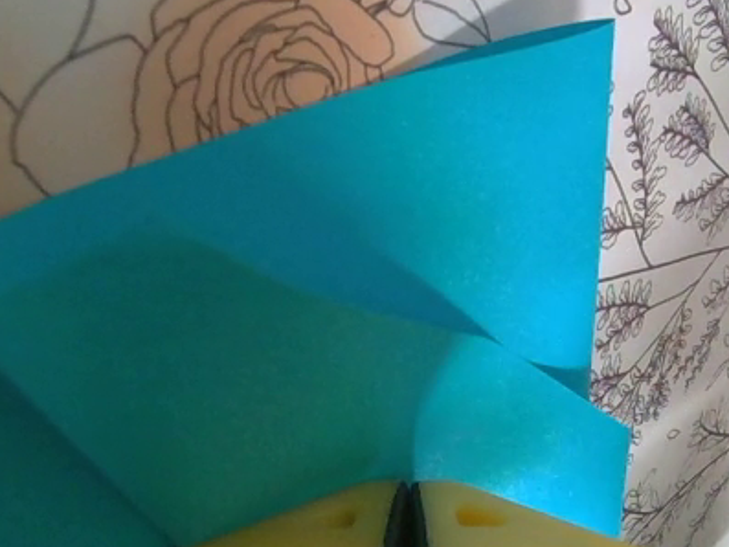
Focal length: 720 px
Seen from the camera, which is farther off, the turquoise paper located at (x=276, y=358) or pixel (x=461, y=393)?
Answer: pixel (x=461, y=393)
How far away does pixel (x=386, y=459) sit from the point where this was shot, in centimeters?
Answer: approx. 8.8 centimeters
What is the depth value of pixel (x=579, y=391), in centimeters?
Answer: approx. 11.1 centimeters
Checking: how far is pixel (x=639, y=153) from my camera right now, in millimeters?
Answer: approx. 105 millimeters
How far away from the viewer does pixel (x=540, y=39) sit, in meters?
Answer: approx. 0.080 meters
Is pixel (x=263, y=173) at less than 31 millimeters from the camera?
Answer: no
